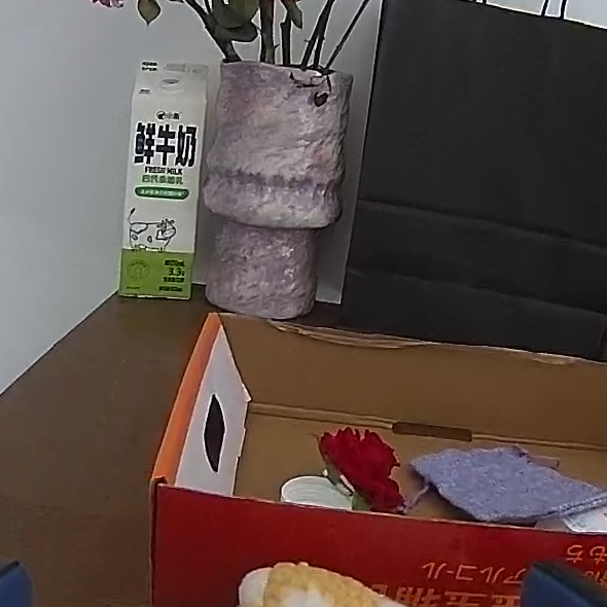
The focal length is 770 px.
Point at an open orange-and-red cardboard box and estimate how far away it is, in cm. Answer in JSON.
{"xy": [470, 571], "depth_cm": 32.5}
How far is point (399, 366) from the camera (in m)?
0.533
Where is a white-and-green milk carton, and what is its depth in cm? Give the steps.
Position in the image: (162, 184)
Edge pixels: (157, 298), (173, 62)
Apparent size = sqrt((173 - 157)**2 + (298 - 62)**2) = 237 px
True size ~ 23.4 cm
Depth = focal length * true size / apparent size = 770 * 23.4 / 237 = 76.0 cm
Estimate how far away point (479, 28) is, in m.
0.623
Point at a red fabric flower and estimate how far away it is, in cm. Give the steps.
Position in the image: (359, 461)
Edge pixels: (331, 431), (406, 506)
Apparent size = sqrt((406 - 331)**2 + (506 - 431)**2) = 106 px
True size ~ 6.0 cm
Depth = focal length * true size / apparent size = 770 * 6.0 / 106 = 43.6 cm
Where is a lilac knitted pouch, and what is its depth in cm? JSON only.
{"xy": [500, 484], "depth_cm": 46.9}
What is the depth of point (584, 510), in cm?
38.1
